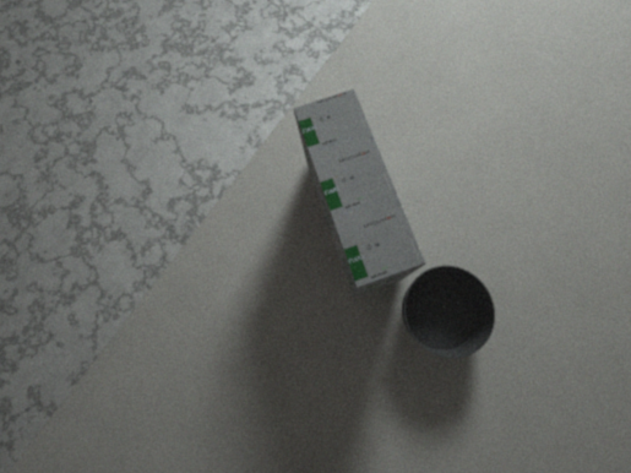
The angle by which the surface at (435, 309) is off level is 0 deg.
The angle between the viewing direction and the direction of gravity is 12 deg.
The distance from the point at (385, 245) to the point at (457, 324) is 0.20 meters.
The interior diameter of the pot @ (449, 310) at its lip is 0.10 meters.
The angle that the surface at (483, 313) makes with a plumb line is 5 deg.
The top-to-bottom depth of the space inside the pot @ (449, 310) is 0.05 meters.
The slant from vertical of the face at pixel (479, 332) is 5 deg.
